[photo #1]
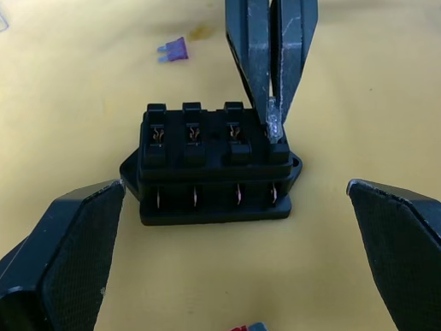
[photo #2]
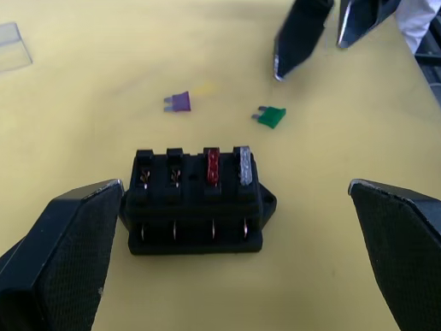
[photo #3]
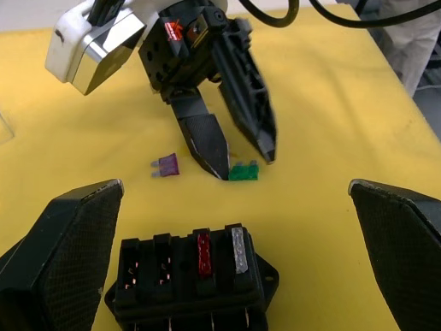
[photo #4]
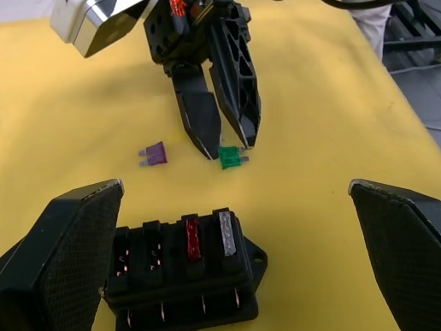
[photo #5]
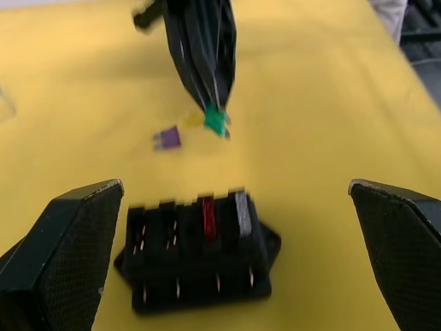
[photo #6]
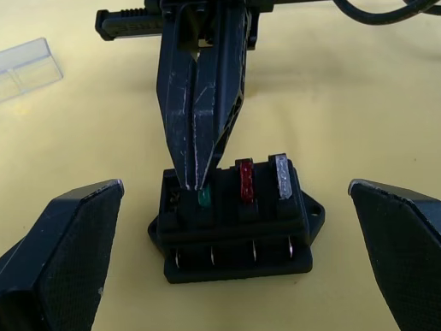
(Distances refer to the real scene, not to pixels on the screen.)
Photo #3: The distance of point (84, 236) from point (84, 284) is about 0.4in.
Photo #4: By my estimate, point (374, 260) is 3.6in from the camera.
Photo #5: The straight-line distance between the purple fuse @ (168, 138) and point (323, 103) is 4.3in.
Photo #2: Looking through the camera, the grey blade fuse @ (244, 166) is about 5.9in away.
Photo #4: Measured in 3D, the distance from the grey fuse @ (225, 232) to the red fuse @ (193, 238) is 0.6in.
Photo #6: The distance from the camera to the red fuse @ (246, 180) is 5.4in.
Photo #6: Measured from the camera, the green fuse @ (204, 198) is 5.5in away.
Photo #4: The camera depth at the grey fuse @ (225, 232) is 5.8in.
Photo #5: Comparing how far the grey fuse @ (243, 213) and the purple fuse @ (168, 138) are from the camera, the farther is the purple fuse.
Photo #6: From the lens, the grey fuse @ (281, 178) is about 5.5in away.
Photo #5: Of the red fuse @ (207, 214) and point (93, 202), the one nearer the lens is point (93, 202).
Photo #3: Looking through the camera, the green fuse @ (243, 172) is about 8.6in away.
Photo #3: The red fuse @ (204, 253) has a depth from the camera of 5.8in.
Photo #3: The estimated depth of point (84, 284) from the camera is 2.9in.
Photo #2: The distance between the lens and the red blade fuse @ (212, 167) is 5.8in.
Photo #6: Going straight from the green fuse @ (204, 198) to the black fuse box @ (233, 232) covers 0.7in.
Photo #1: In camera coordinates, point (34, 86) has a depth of 7.6in.
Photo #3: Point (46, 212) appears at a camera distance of 2.8in.
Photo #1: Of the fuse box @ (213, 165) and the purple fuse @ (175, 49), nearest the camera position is the fuse box.
